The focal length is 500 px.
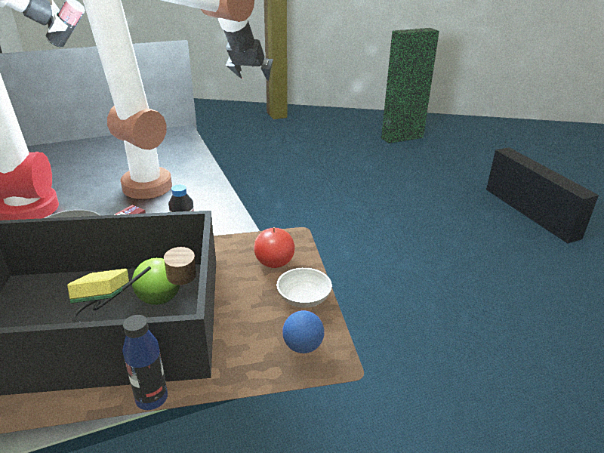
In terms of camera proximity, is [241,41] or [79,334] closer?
[79,334]

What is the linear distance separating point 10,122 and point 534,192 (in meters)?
2.186

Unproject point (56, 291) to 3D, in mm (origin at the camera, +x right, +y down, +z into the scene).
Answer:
(-453, 119, 928)

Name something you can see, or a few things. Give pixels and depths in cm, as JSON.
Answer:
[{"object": "bowl", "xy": [303, 287], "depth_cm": 94.4}, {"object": "sponge", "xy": [97, 285], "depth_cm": 76.2}, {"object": "can", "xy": [69, 19], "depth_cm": 140.7}, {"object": "cylinder", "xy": [180, 266], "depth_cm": 81.8}]

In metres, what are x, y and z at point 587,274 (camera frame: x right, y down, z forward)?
(1.186, 0.199, 2.090)

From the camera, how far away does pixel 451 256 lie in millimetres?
2187

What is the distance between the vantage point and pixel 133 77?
1097 mm

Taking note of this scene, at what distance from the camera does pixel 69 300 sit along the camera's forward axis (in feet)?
2.976

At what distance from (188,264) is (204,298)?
0.106 metres

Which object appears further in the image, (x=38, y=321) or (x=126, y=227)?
(x=126, y=227)

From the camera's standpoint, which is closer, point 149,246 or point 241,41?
point 149,246

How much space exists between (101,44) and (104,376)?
682 millimetres

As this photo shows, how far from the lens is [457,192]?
8.793 feet

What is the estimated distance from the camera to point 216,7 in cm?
116.8

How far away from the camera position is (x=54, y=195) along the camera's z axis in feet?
3.849

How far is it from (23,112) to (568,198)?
213.5cm

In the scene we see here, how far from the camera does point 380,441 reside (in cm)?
142.2

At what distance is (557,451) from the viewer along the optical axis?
1.401m
